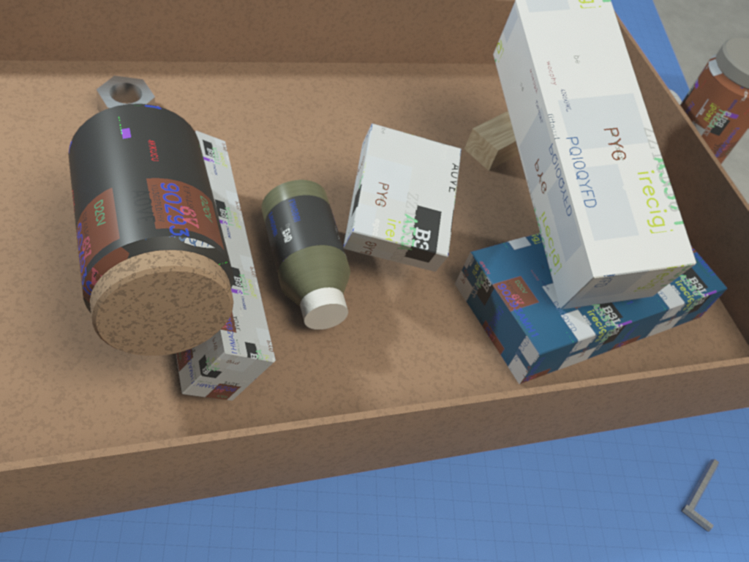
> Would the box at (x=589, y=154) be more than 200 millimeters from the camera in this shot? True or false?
True.
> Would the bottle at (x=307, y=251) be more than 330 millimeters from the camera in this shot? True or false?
True.
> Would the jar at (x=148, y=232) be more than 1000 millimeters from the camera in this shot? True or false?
False.
